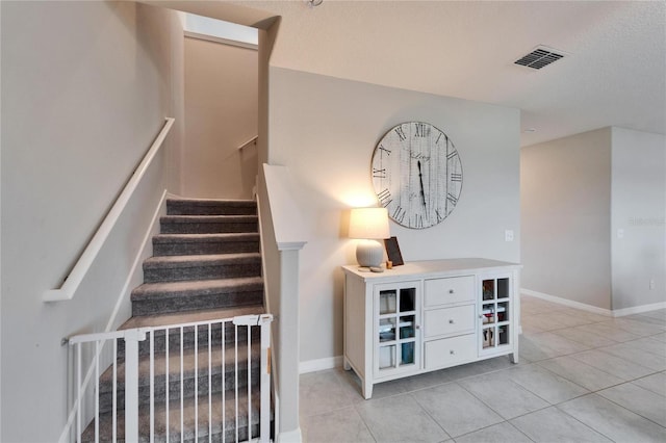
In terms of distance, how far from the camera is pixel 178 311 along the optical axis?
204cm

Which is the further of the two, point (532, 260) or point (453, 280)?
point (532, 260)

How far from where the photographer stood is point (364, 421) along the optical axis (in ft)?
5.92

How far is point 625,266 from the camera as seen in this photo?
378cm

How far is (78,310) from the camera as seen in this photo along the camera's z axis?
56.1 inches

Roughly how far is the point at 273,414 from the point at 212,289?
0.92 metres

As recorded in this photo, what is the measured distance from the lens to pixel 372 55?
2.14 meters

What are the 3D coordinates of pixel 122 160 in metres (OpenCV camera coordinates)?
(-1.42, -0.41, 1.95)

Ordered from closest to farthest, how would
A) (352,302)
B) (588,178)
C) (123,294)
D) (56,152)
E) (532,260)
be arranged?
(56,152), (123,294), (352,302), (588,178), (532,260)

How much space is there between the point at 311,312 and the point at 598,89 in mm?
3270

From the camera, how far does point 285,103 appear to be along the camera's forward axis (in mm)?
2344

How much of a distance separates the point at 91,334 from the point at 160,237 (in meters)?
1.18

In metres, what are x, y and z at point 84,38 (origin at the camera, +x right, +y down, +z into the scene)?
(-1.28, -0.94, 1.49)

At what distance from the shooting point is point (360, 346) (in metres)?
2.14

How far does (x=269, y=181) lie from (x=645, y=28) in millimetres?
2572

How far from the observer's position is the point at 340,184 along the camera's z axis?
8.24ft

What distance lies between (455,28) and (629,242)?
4.02 metres

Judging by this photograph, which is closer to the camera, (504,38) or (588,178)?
(504,38)

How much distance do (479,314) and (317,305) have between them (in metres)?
1.32

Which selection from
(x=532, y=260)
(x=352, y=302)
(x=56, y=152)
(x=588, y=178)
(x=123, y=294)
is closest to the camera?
(x=56, y=152)

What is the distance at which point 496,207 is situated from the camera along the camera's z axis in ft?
10.2

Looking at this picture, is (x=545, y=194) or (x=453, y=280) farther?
(x=545, y=194)

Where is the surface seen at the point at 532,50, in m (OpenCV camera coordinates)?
(1.40, -1.20, 2.04)
